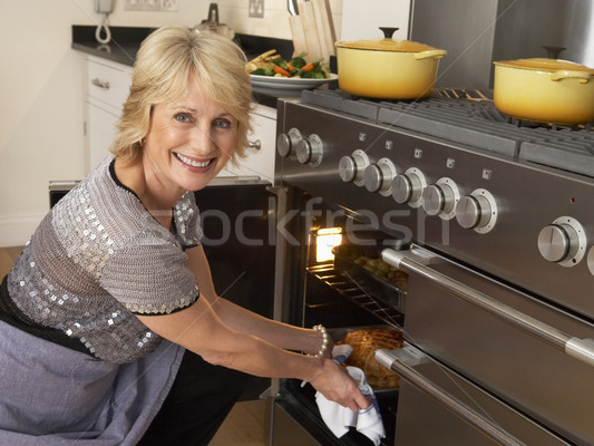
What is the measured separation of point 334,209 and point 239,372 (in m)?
0.43

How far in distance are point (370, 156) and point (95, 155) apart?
2295 mm

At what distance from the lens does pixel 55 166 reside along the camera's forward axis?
352 cm

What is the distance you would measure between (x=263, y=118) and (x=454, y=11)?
22.1 inches

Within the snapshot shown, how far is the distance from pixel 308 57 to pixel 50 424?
5.86ft

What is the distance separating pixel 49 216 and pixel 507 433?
33.6 inches

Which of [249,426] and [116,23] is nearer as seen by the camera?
[249,426]

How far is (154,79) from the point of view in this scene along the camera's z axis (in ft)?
4.10

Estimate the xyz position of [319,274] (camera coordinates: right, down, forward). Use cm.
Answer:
(5, 12, 174)

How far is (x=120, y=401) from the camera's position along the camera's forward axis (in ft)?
4.81

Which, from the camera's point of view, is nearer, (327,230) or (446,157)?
(446,157)

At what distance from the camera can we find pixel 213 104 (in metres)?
1.27

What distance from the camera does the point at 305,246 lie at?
172 centimetres

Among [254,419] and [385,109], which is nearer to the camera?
[385,109]

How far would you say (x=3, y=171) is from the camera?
3432 millimetres

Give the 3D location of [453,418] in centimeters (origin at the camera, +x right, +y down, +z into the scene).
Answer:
(27, 34, 129)

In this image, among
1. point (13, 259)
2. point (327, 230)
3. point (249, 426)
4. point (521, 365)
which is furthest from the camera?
point (13, 259)

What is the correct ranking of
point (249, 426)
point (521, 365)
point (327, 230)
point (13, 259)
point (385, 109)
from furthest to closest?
point (13, 259), point (249, 426), point (327, 230), point (385, 109), point (521, 365)

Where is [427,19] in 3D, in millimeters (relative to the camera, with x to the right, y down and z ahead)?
(335, -523, 1916)

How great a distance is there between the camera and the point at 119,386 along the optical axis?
150 cm

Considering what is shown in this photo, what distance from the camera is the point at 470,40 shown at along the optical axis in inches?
74.0

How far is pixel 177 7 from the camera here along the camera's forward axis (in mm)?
3648

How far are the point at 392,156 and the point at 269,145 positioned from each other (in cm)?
67
